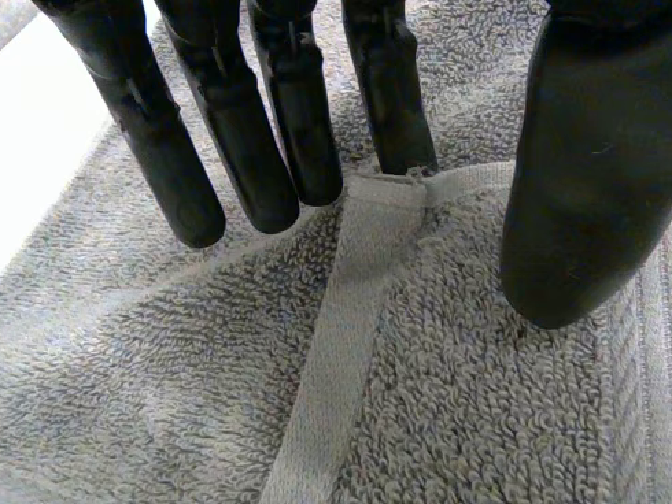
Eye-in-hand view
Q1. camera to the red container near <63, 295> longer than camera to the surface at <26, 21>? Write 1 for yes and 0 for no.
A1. The camera can't see the red container from here.

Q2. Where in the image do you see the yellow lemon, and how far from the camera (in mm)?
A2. I'd need a view that shows the yellow lemon, and this one doesn't.

